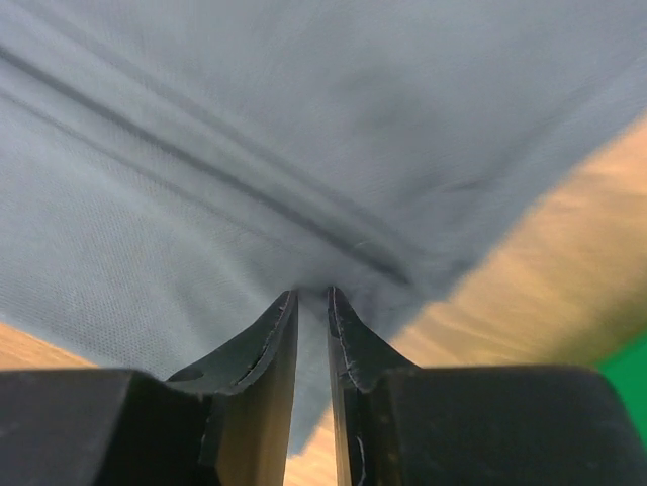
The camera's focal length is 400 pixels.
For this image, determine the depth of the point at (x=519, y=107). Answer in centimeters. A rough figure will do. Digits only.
13
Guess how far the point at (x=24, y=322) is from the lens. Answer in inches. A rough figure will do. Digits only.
7
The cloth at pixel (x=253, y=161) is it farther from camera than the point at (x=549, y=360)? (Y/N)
N
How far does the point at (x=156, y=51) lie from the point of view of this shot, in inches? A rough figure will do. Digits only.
5
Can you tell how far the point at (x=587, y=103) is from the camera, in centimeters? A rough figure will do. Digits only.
13
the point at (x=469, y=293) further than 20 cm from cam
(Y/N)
N
